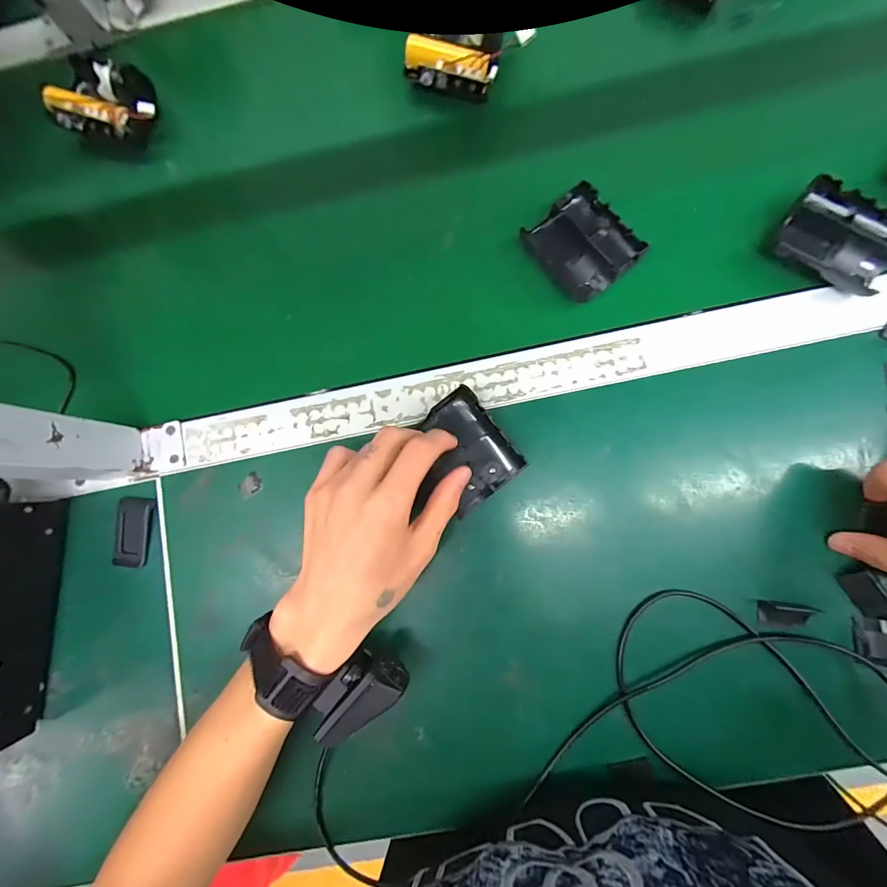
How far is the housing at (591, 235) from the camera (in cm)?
31.2
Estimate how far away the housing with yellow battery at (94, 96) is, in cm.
35.9
